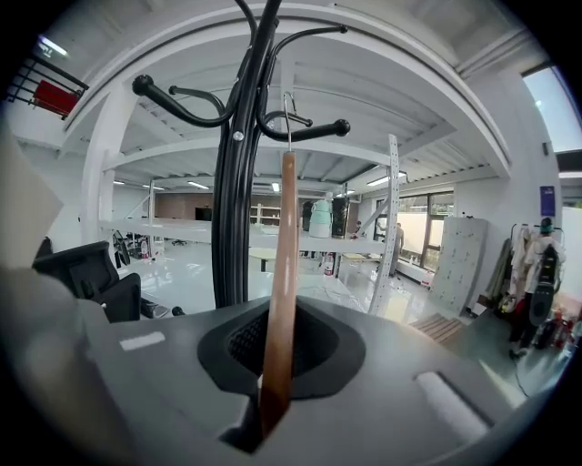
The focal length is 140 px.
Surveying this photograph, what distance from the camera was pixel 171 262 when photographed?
1081 millimetres

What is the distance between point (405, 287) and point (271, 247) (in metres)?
3.707

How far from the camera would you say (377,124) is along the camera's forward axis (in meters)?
1.336

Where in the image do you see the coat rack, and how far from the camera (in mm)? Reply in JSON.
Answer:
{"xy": [241, 182], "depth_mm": 154}

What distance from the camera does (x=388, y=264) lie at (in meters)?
0.563

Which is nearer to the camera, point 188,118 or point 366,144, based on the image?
point 188,118

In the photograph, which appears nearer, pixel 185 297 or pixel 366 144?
pixel 185 297

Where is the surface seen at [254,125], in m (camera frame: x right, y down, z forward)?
(-0.047, -0.134, 0.151)

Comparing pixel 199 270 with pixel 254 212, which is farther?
pixel 254 212

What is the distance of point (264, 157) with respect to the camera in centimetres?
68.6

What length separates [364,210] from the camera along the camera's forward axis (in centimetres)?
401.3

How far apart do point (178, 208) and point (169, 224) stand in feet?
16.884

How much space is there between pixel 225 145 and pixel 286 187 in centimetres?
10.5

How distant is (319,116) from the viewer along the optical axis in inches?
56.13

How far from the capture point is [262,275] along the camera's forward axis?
1.104 meters

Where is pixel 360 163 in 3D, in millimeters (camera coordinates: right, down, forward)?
(377, -352, 657)

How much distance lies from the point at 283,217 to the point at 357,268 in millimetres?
4467

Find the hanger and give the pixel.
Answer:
[283,255]

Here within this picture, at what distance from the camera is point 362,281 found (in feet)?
9.847
